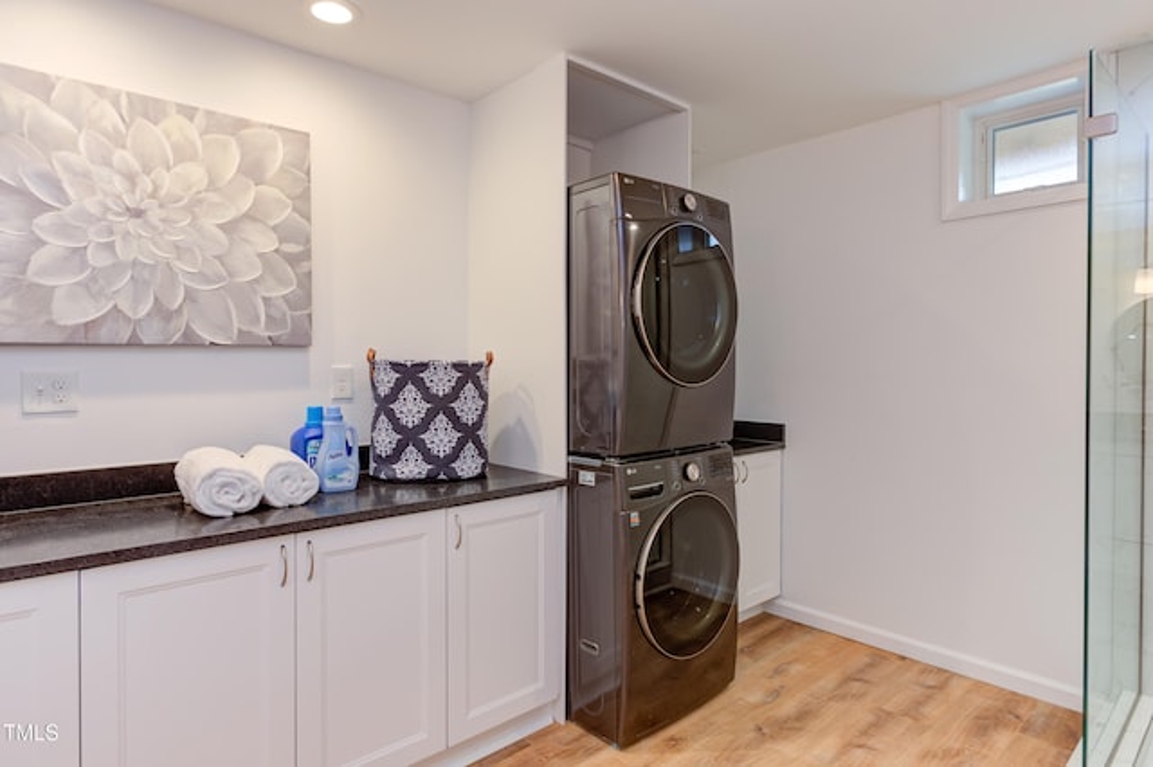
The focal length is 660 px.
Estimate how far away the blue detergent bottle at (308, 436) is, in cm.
206.8
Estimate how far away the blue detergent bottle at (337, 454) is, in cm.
196.9
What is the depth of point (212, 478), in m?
1.667
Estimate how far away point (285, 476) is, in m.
1.771
